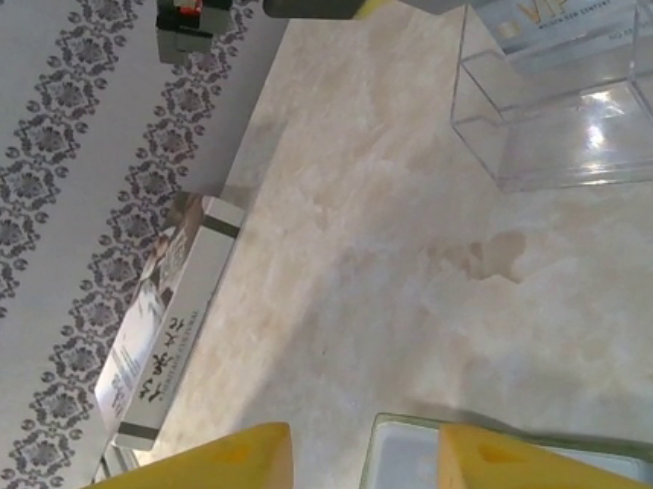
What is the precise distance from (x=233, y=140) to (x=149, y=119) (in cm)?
11.3

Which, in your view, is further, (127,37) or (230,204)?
(127,37)

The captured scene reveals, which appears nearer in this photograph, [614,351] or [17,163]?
[614,351]

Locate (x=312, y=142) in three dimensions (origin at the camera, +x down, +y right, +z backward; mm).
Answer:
(-96, -12, -565)

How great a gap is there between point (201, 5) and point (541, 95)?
204mm

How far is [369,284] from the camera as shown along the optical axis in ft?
1.290

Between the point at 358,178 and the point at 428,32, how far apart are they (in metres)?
0.123

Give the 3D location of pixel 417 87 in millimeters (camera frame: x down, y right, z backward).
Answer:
(-114, 67, -430)

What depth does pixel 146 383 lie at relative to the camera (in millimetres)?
623

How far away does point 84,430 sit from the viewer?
77.1 centimetres

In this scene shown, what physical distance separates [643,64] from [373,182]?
21.2 cm

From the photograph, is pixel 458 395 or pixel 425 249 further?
pixel 425 249

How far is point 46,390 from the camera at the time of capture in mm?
748

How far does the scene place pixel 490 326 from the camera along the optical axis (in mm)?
287

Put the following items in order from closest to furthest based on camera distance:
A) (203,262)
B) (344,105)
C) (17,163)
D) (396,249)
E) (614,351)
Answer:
(614,351) < (396,249) < (344,105) < (203,262) < (17,163)

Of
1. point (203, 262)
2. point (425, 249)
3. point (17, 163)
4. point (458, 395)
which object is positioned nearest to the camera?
point (458, 395)

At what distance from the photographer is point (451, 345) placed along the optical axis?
0.306 m

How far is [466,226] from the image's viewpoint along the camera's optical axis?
12.91 inches

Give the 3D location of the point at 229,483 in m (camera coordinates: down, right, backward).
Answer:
(0.028, -0.011, -0.072)

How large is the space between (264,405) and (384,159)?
205 mm

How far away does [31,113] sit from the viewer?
2.361 feet

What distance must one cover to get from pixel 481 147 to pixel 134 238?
0.557 metres

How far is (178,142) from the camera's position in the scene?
2.624ft
